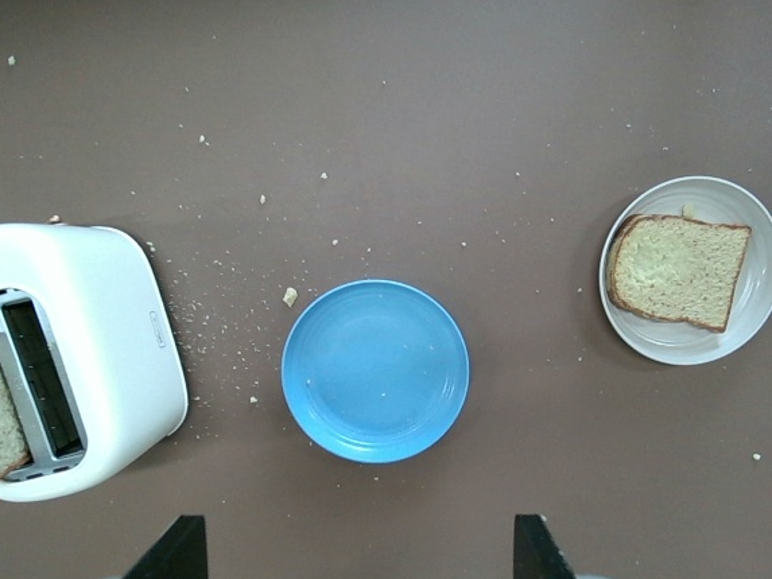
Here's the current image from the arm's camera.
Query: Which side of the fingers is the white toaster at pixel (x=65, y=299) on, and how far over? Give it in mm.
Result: 244 mm to the left.
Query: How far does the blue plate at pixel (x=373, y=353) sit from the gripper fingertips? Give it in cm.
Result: It measures 40.3 cm.
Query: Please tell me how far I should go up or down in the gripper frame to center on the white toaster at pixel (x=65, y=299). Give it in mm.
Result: Shift 64 mm up.
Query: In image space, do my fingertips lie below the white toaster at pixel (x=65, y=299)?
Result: Yes.
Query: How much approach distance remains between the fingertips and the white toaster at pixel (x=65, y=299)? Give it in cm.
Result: Still 24.0 cm.
